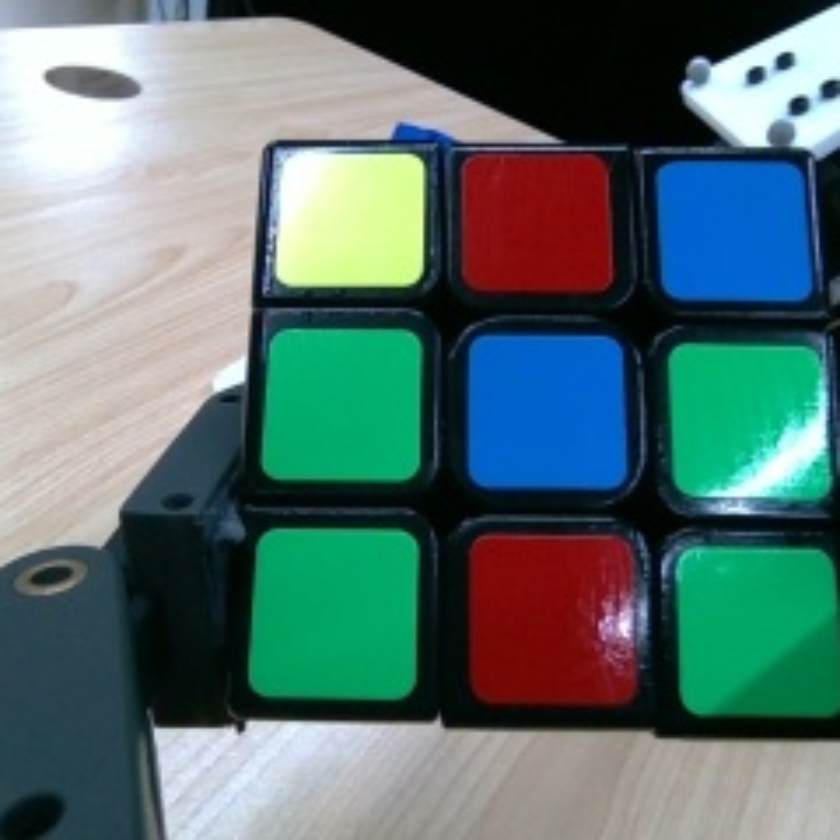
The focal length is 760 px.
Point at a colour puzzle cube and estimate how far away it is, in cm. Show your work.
Pixel: (544, 554)
Edge pixels: (245, 432), (833, 443)
Size in the image = sqrt((833 - 245)^2 + (443 - 432)^2) = 588 px
Real size ≈ 6.2 cm
Depth = focal length * real size / size in the image = 760 * 6.2 / 588 = 8.0 cm
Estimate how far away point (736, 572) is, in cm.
7.6
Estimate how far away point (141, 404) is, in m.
0.232
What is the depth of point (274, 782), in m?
0.156
